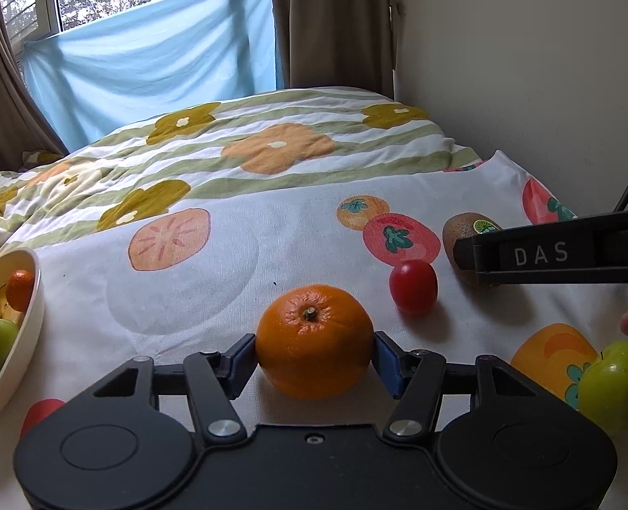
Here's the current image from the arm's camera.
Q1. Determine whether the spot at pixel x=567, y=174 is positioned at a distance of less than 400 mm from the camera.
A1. No.

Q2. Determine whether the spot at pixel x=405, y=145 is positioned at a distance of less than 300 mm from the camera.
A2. No.

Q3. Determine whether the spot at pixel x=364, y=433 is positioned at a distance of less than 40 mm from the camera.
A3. No.

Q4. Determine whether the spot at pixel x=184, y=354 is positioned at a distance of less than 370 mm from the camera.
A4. Yes.

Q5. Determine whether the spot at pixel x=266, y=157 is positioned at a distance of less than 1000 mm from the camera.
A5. Yes.

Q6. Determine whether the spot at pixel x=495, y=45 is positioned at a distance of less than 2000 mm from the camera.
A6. Yes.

